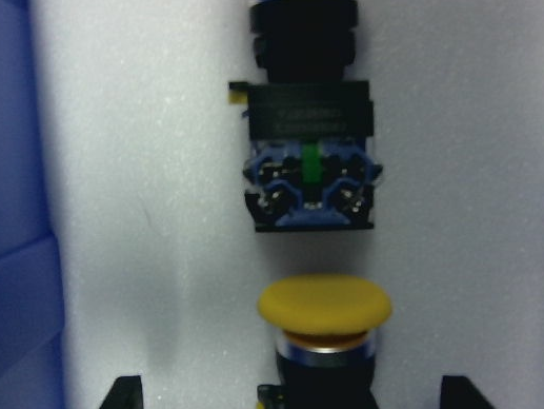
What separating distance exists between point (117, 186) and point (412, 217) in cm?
9.7

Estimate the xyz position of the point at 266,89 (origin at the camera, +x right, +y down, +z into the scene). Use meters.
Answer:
(-0.001, -0.031, 0.130)

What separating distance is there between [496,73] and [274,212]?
8.4 centimetres

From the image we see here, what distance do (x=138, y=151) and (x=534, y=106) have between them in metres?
0.13

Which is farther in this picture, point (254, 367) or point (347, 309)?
point (254, 367)

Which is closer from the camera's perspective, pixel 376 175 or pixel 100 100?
pixel 376 175

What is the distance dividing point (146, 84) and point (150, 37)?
1.4 cm

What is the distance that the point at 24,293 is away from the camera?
0.462 ft

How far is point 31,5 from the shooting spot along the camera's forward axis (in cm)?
14.8

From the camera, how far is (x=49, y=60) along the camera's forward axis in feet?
0.49

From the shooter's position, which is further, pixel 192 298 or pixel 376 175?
pixel 192 298

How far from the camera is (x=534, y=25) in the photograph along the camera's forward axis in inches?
5.99

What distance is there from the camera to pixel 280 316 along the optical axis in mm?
140

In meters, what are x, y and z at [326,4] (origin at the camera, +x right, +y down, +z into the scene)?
(0.014, -0.052, 0.128)

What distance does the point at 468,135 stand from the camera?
158 mm

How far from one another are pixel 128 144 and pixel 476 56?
113mm

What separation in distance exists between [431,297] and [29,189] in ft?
0.44

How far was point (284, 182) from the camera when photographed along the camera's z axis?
13.3 centimetres

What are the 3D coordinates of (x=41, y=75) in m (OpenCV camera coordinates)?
(-0.072, -0.040, 0.151)

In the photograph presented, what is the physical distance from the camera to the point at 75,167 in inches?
6.14

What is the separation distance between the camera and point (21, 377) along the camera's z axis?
139 mm
